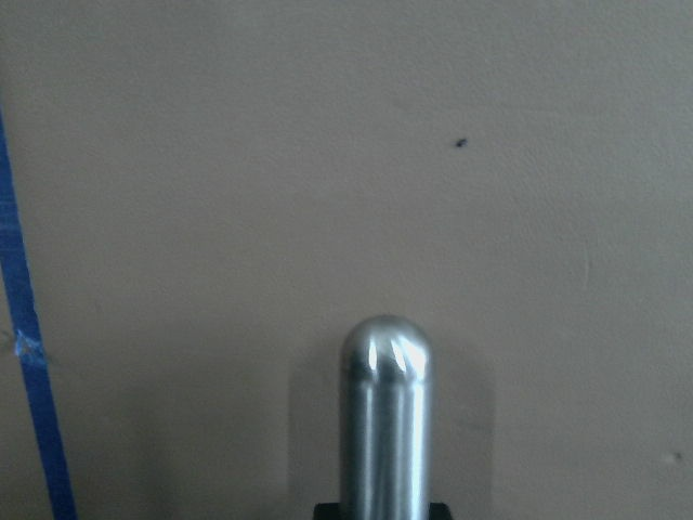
Which of the spot at pixel 55,497 and the spot at pixel 513,179 is at the front, depth-wise?
A. the spot at pixel 513,179 B. the spot at pixel 55,497
A
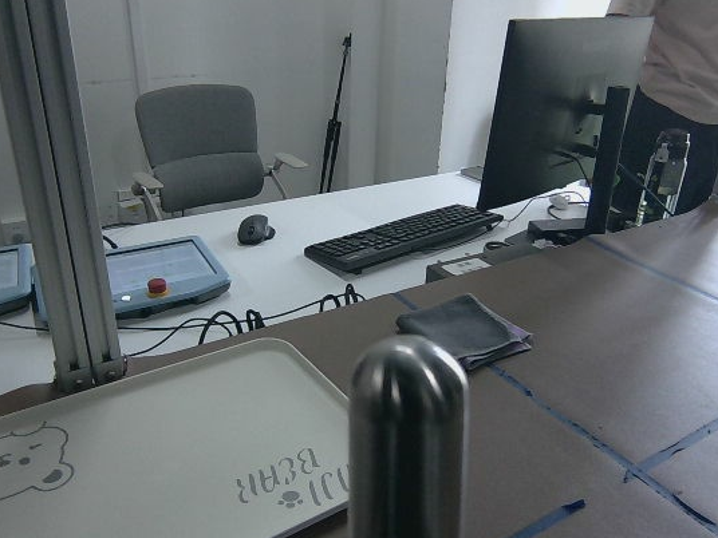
Which of the spot at pixel 153,165 and the spot at pixel 461,204 is at the front, depth-wise?
A. the spot at pixel 461,204 B. the spot at pixel 153,165
A
